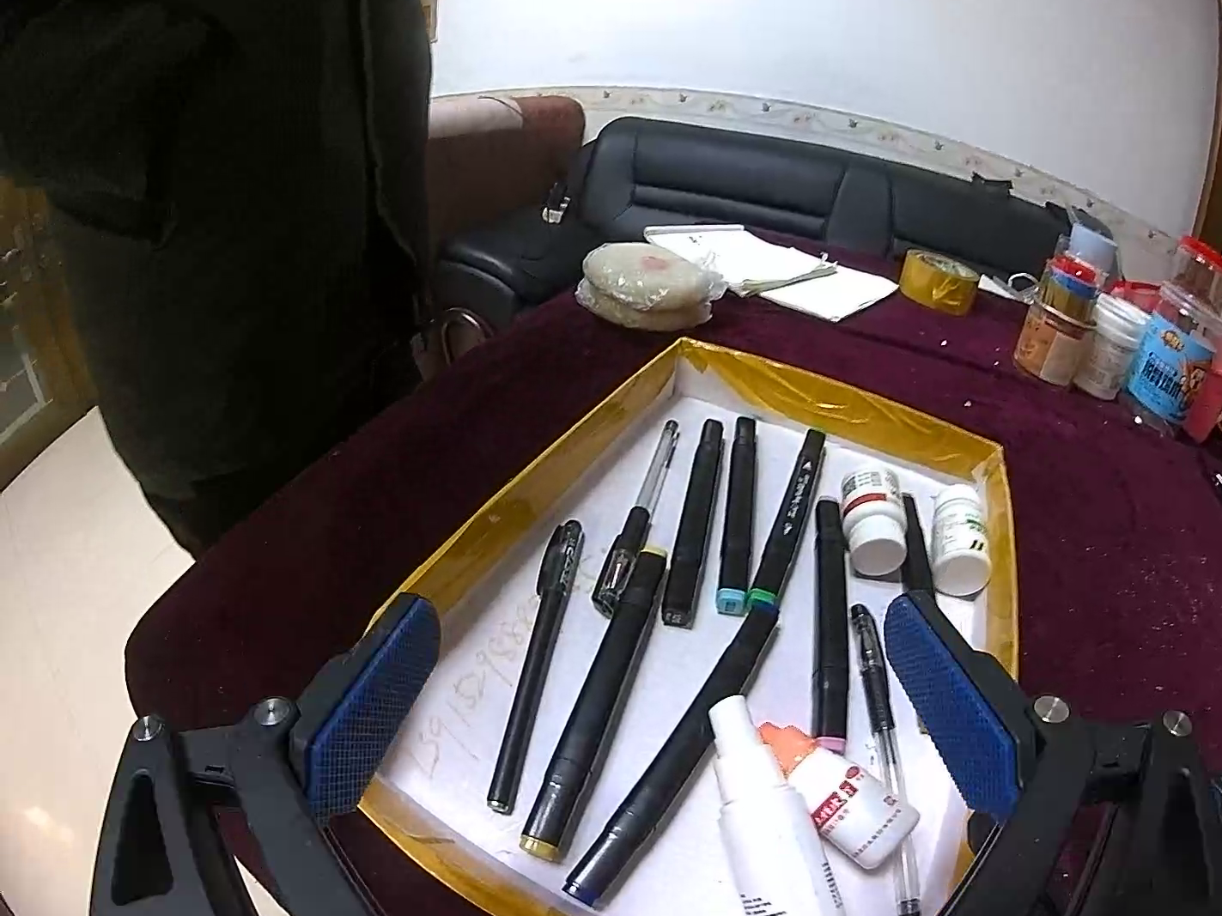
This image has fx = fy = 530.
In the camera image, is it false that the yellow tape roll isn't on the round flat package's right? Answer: yes
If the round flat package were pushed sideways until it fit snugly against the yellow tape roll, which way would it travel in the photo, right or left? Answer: right
